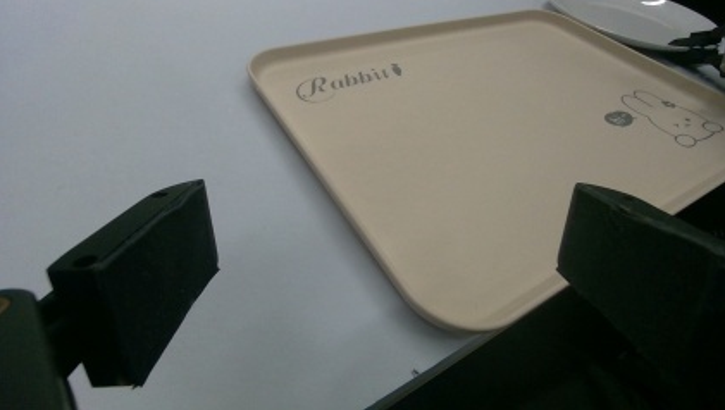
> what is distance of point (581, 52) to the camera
It's 15.5 in away.
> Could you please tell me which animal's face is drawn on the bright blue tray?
The tray is beige; it's a rabbit.
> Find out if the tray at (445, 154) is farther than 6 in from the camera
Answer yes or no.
Yes.
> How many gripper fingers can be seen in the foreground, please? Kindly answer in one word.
Two
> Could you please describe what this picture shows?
A beige tray with the word "Rabbit" and a cartoon bunny printed on it rests on a pale surface, with part of a white dish behind it and two dark gripper fingers in the foreground.
